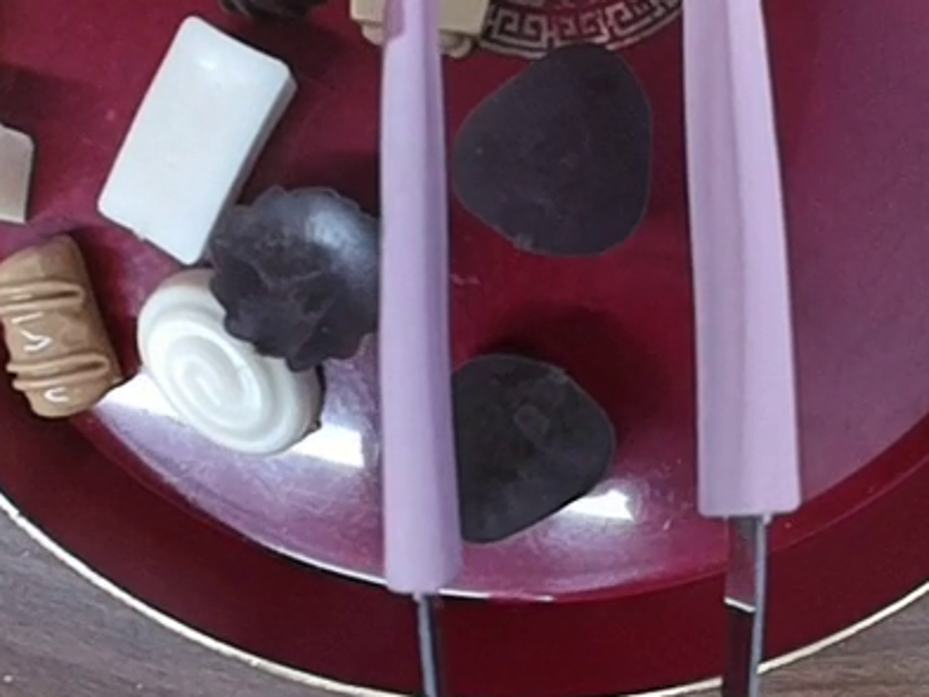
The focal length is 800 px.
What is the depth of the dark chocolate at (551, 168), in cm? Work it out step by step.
Physical span ≈ 3.2 cm
Endpoints: (551, 53), (551, 253)
Apparent span = 253 − 53 = 200 px
Distance from the camera = focal length × physical span / apparent span = 800 × 3.2 / 200 = 12.8 cm
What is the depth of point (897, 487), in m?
0.159
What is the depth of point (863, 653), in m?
0.173
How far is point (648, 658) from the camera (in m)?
0.143
